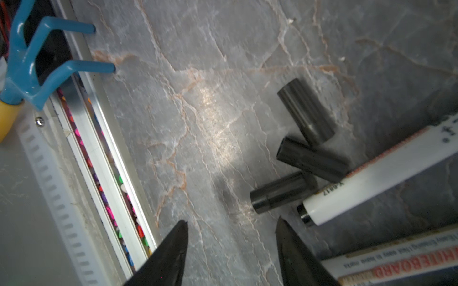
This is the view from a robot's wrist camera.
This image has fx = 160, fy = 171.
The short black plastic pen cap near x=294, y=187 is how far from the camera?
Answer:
about 4 inches
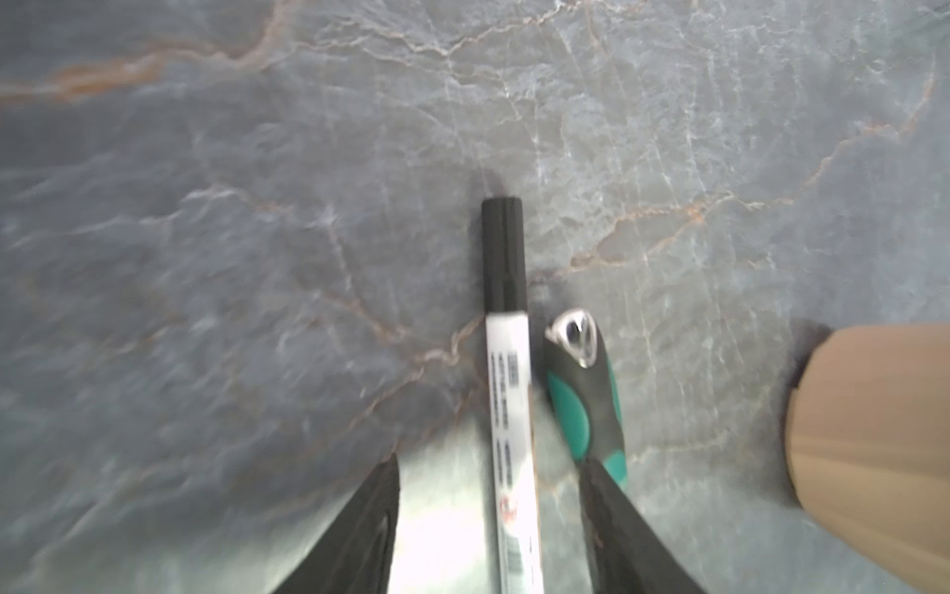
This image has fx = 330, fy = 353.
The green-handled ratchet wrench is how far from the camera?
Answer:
about 4 inches
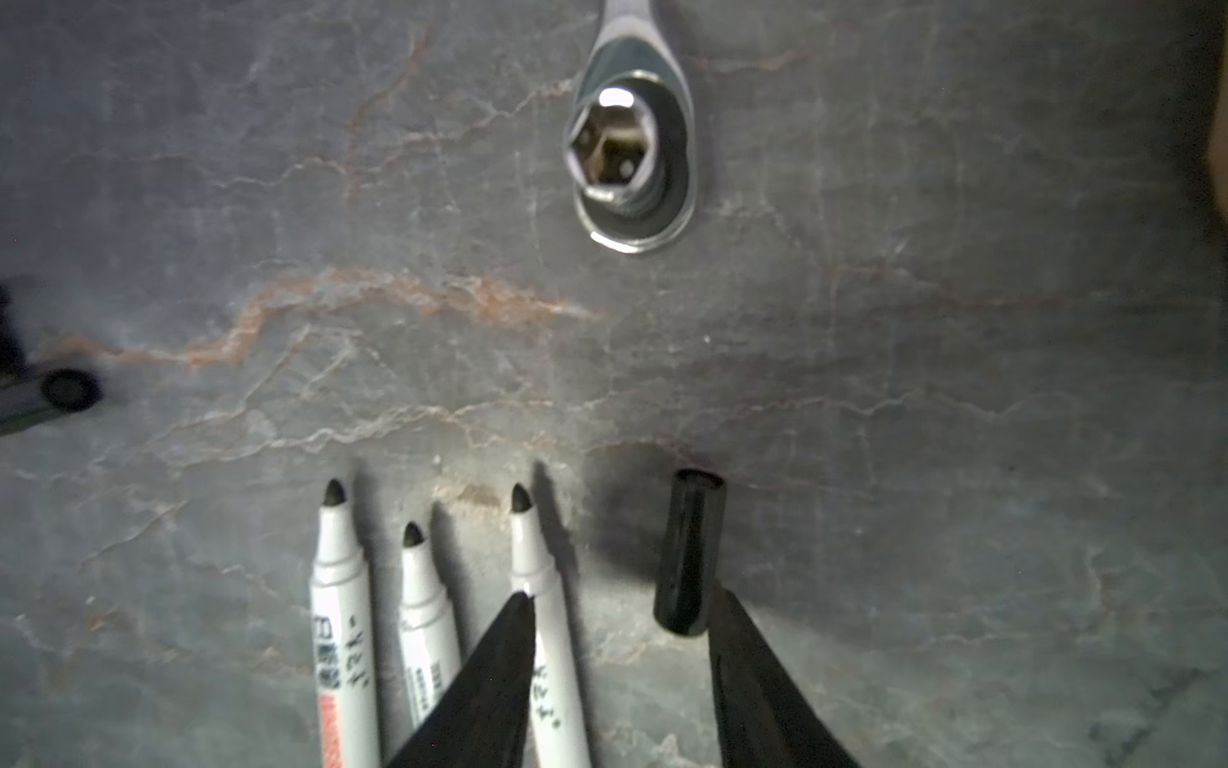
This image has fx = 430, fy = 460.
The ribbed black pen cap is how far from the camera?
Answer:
about 4 inches
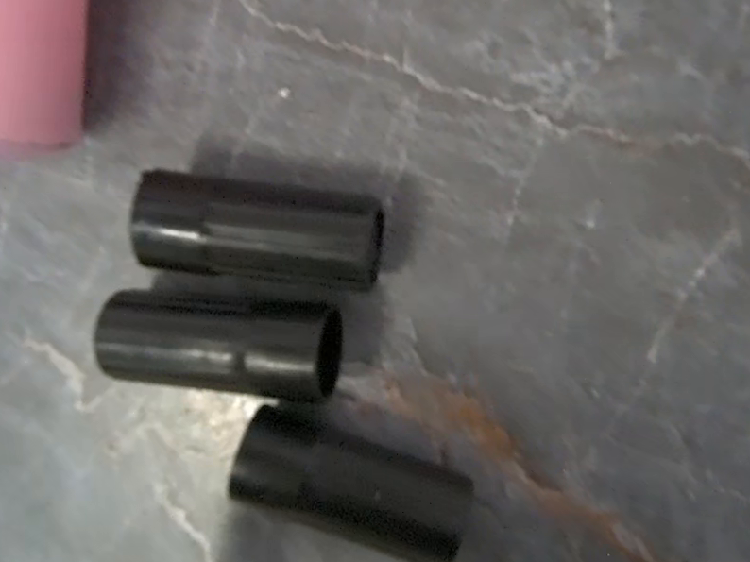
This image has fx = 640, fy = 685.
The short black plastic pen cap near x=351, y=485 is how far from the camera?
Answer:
about 4 inches
